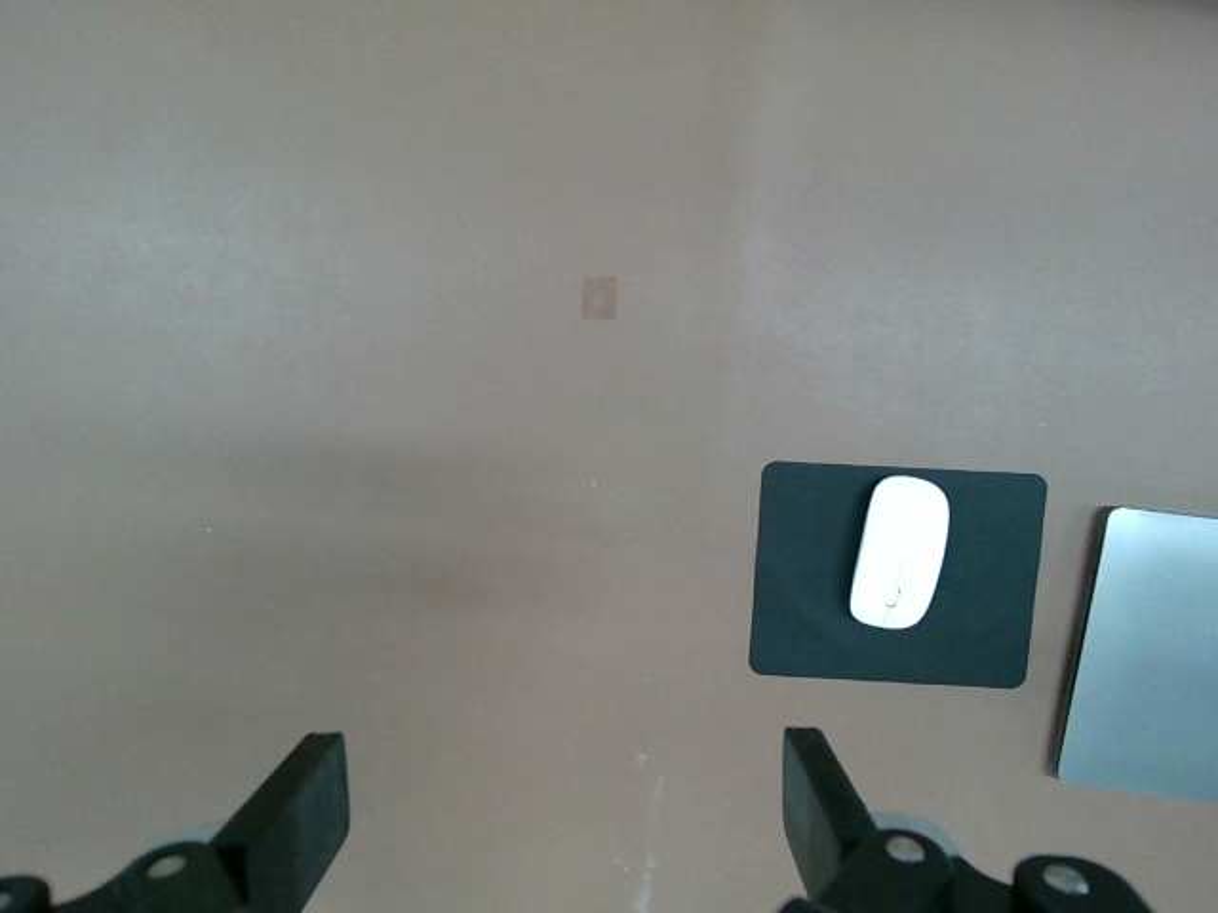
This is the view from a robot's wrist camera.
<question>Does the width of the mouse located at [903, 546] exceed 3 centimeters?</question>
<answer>yes</answer>
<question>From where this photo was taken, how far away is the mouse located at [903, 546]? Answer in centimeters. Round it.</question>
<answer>53 centimeters</answer>
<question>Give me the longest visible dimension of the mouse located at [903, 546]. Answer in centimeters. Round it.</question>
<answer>11 centimeters</answer>
